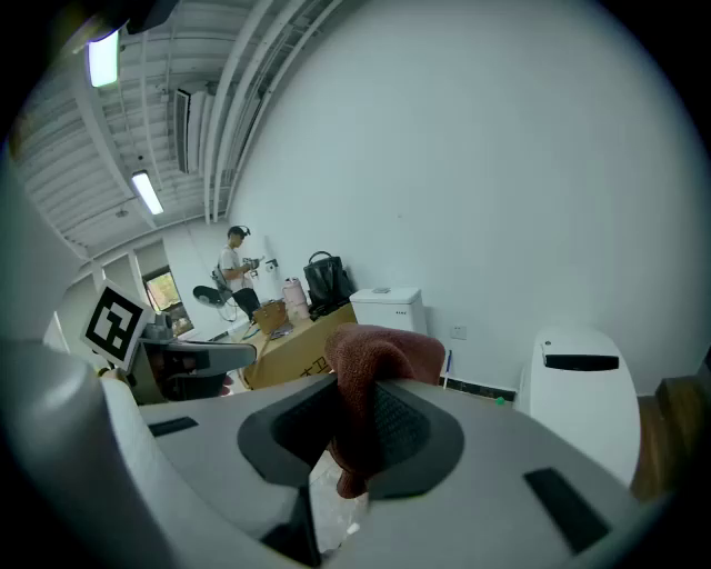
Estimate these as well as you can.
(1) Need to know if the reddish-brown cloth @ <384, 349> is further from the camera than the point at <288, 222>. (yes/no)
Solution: No.
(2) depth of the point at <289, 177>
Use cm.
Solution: 121.7 cm.
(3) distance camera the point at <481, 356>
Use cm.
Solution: 69.6 cm.
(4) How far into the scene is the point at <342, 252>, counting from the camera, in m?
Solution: 1.113 m.
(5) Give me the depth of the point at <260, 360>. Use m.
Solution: 0.647 m.
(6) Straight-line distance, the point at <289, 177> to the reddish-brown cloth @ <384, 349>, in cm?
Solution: 158.6 cm.
